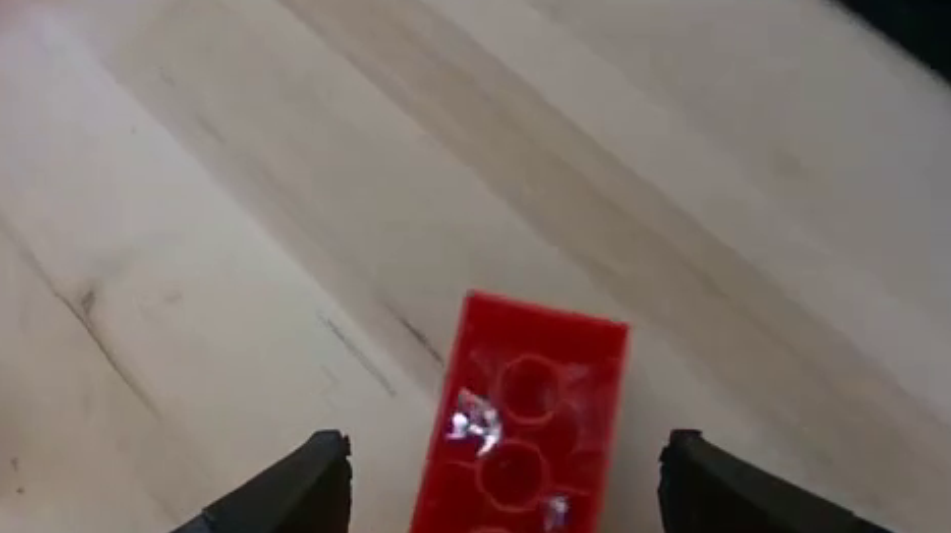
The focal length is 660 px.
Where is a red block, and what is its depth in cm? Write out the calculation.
Pixel: (508, 503)
Edge pixels: (427, 466), (600, 505)
Apparent size = √((600 - 427)² + (505 - 466)²) = 177 px
Real size ≈ 3.2 cm
Depth = focal length × real size / apparent size = 660 × 3.2 / 177 = 11.9 cm
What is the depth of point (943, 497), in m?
0.137
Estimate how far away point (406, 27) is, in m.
0.169
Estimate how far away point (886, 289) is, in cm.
14.8
